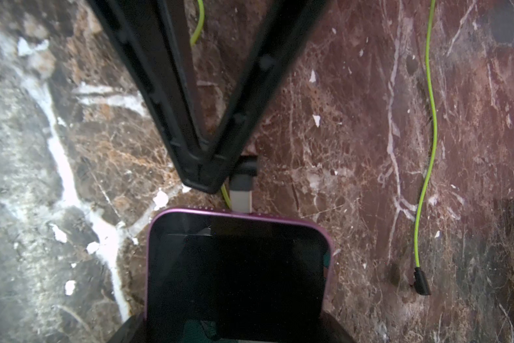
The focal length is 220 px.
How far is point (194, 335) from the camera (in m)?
0.090
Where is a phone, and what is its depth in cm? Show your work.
Location: (236, 281)
Edges: (146, 298), (321, 305)
Span in the image = sqrt((321 - 146)**2 + (305 - 298)**2) = 175 px
Physical span ~ 6.9 cm
Distance = focal length * physical span / span in the image = 220 * 6.9 / 175 = 8.7 cm
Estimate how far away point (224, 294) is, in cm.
8.7
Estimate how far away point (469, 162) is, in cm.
22.4
